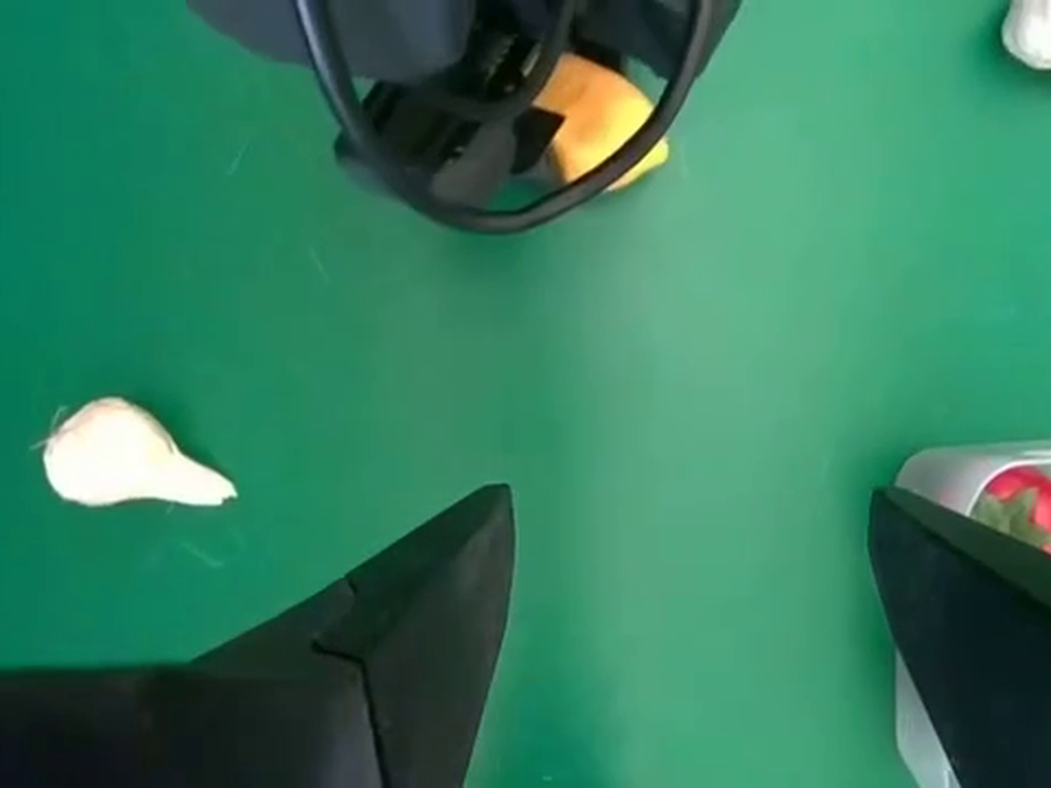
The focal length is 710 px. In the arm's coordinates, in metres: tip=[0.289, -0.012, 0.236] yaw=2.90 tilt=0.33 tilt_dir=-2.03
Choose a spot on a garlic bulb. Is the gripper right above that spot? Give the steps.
Garlic bulb: pixel (114, 460)
Spot straight below the gripper: (608, 418)
Offset right in the picture ~ -0.209 m
Offset up in the picture ~ -0.016 m
Picture right, in the arm's axes = (cos(yaw), sin(yaw)) = (cos(2.90), sin(2.90)) = (-0.971, 0.239)
Picture up, in the arm's axes = (-sin(yaw), cos(yaw)) = (-0.239, -0.971)
Move = offset right * picture right + offset up * picture up = -0.209 * (-0.971, 0.239) + (-0.016) * (-0.239, -0.971) = (0.207, -0.034) m
Target = tip + move = (0.289, -0.012) + (0.207, -0.034) = (0.496, -0.046) m
Length of the move = sqrt(0.207**2 + (-0.034)**2) = 0.210 m
Lined up (within 0.02 m)? 0.210 >= 0.02, so no
